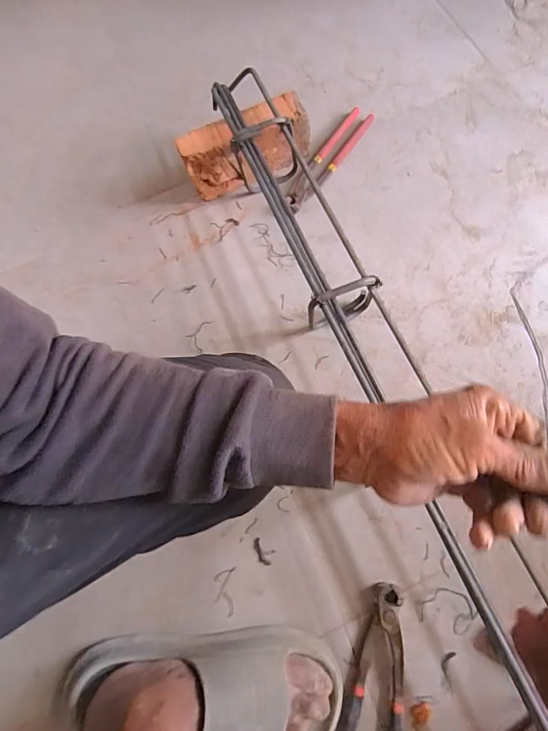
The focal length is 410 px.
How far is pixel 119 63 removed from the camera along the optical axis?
69.9cm

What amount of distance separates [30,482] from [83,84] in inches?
29.12

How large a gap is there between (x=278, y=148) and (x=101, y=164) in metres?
0.296

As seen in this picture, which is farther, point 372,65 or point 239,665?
point 372,65

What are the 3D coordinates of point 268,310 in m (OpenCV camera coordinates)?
(-0.002, -0.090, 0.586)

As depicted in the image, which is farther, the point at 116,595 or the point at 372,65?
the point at 372,65

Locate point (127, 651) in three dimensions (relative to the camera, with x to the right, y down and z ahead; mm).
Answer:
(-146, 284, 513)

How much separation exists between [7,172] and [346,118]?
0.569 metres

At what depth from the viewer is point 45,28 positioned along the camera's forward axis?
0.755 metres

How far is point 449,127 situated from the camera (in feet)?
1.918

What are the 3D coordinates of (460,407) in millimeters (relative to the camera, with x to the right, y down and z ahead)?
(118, 21, 253)

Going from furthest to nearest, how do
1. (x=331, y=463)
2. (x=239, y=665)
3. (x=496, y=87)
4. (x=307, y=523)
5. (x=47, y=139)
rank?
(x=47, y=139) → (x=496, y=87) → (x=307, y=523) → (x=239, y=665) → (x=331, y=463)

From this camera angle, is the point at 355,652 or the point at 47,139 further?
the point at 47,139

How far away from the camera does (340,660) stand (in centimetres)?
50.6

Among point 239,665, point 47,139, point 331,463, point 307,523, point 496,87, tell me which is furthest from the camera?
point 47,139

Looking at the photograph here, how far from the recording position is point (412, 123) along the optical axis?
59.0 cm

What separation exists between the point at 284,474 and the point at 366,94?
2.175 ft

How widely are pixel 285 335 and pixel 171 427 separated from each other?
32.1 cm

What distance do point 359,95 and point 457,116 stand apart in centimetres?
17.0

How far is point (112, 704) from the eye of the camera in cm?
45.9

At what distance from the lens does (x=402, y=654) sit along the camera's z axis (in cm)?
48.2

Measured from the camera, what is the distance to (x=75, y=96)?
2.247 ft

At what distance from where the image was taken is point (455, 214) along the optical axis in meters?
0.572
